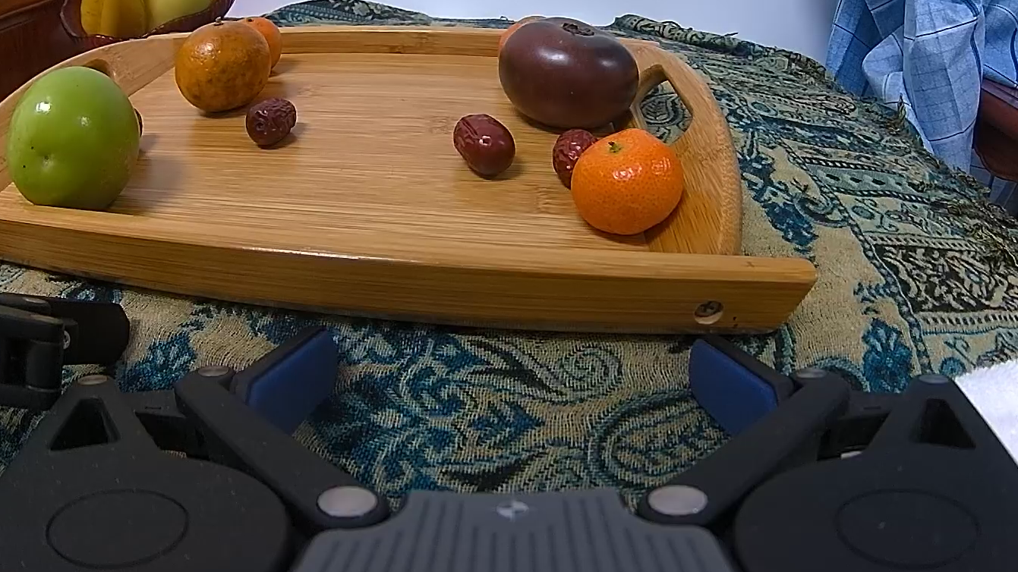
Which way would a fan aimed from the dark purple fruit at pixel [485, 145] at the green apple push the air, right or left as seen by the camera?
left
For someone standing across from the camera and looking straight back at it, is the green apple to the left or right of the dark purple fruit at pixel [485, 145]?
right
